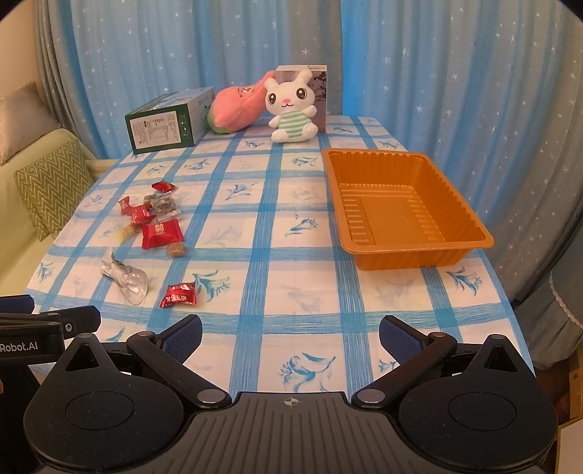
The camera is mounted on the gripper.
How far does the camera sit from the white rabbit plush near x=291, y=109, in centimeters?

59.3 cm or so.

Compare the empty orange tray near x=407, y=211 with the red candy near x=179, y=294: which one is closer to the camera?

That's the red candy.

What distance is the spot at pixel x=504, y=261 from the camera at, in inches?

I'd say 41.2 in.

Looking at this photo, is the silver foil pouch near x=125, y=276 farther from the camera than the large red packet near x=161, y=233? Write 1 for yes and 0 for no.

0

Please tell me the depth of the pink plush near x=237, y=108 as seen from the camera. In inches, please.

It's 26.0 in away.

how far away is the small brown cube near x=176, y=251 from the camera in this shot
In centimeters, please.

Close to 37.7 cm.

